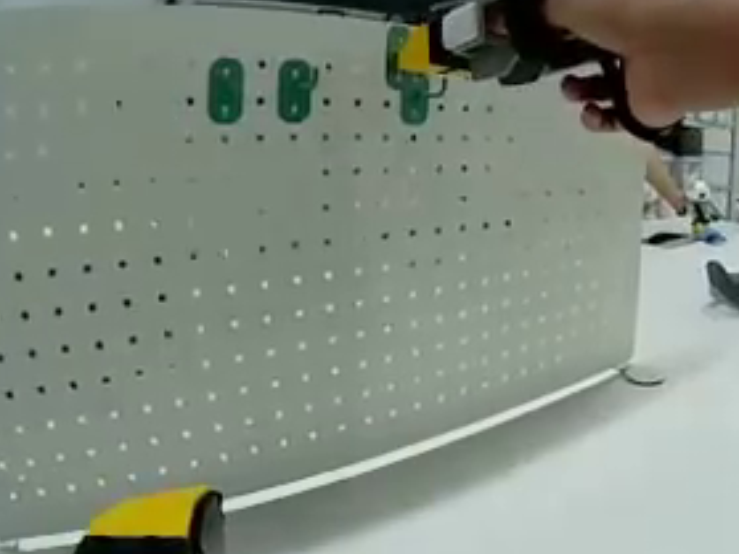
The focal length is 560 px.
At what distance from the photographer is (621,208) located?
1.908 ft

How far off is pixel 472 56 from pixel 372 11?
3002 millimetres

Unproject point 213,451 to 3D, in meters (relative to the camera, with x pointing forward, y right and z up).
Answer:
(0.411, -0.127, -0.133)

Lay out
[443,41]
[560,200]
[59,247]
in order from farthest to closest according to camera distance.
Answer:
[560,200] → [59,247] → [443,41]

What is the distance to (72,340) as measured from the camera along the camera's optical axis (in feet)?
1.142

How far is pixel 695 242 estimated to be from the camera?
1.422m

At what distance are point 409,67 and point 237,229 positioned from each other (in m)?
0.162

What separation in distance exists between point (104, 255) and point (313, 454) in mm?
229

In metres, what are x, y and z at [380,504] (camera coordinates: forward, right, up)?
(0.431, 0.000, -0.184)

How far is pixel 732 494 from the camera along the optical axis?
0.365 metres

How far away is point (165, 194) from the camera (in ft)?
1.184

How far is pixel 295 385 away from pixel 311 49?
25.2cm

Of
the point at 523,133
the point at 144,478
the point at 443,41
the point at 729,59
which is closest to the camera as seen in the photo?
the point at 729,59

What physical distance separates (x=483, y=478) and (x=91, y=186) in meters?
0.379

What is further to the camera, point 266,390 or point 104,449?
point 266,390

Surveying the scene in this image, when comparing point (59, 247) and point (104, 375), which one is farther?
point (104, 375)

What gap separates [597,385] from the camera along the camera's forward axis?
1.989 ft

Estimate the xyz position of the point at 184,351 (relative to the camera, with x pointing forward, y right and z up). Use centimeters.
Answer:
(38.9, -13.6, -5.4)

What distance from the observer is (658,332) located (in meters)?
0.755

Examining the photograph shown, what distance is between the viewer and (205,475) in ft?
1.348

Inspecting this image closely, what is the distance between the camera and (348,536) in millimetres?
392

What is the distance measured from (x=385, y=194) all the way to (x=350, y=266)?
62 mm

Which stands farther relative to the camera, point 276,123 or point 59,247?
point 276,123
